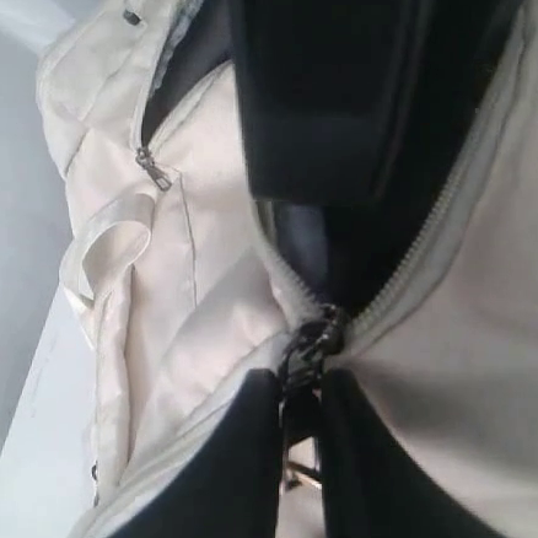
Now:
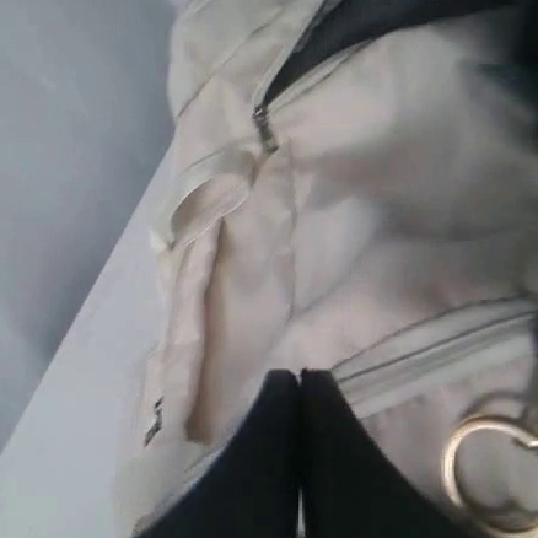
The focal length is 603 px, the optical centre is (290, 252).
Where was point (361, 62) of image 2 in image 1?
[222, 86]
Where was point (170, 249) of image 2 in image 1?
[91, 307]
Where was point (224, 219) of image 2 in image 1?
[133, 266]
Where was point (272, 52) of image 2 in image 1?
[134, 93]
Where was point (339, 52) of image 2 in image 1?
[201, 79]
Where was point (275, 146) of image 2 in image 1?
[169, 184]
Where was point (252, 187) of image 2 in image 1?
[152, 229]
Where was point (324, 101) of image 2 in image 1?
[200, 130]
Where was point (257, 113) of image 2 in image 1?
[140, 155]
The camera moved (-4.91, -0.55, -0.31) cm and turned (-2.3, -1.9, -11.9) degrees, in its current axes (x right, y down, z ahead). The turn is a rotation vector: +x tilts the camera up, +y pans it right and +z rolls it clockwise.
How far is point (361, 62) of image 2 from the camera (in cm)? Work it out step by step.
In image 1: (222, 86)
Lens distortion: small
Corrected for the turn = (222, 86) rotated by (2.3, 1.9, 11.9) degrees = (280, 52)
Parallax in x = 280 − 361 = -81 px
Pixels from centre = 280 − 290 = -10 px
Depth = (focal length × move right − pixels from centre × move ahead) ÷ parallax = (603 × (-4.91) − (-10) × (-0.31)) ÷ (-81) = (-2960.73 − 3.1) ÷ (-81) = -2963.83 ÷ (-81) = 36.6 cm
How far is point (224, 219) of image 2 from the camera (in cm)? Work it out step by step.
In image 1: (133, 266)
Lens distortion: small
Corrected for the turn = (133, 266) rotated by (2.3, 1.9, 11.9) degrees = (157, 212)
Parallax in x = 157 − 224 = -67 px
Pixels from centre = 157 − 290 = -133 px
Depth = (focal length × move right − pixels from centre × move ahead) ÷ parallax = (603 × (-4.91) − (-133) × (-0.31)) ÷ (-67) = (-2960.73 − 41.23) ÷ (-67) = -3001.96 ÷ (-67) = 44.8 cm
